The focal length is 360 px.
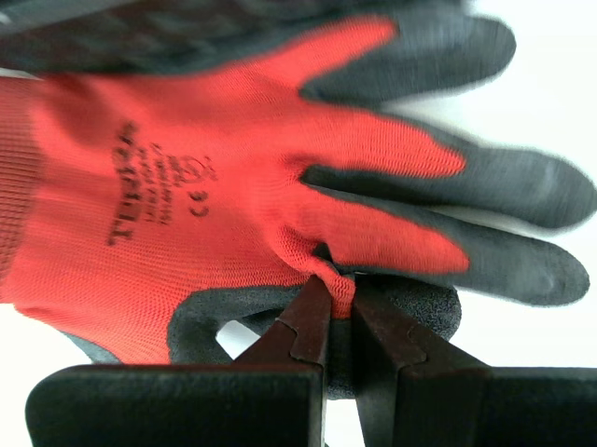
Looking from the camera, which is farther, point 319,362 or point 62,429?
point 319,362

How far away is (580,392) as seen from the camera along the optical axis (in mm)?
35

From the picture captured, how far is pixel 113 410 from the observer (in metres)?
0.035

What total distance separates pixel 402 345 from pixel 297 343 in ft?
0.062

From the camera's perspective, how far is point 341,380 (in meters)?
0.089

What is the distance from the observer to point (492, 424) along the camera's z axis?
0.036 meters

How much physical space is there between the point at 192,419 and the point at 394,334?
4.3 centimetres

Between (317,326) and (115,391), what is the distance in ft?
0.140

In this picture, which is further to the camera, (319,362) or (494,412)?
(319,362)

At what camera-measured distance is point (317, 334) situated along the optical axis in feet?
0.223

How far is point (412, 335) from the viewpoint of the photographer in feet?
0.223

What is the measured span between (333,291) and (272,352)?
0.113ft

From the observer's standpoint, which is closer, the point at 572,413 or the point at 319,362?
the point at 572,413

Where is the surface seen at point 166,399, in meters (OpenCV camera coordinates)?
(-0.013, 0.017, 0.035)

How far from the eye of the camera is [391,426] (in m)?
0.061

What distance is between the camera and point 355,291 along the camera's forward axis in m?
0.092

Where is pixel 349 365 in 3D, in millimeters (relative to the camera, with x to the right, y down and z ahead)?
(11, 34, 88)

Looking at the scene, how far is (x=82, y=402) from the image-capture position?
3.5 cm

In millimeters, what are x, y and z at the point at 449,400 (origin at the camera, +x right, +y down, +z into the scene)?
(17, 21, 42)
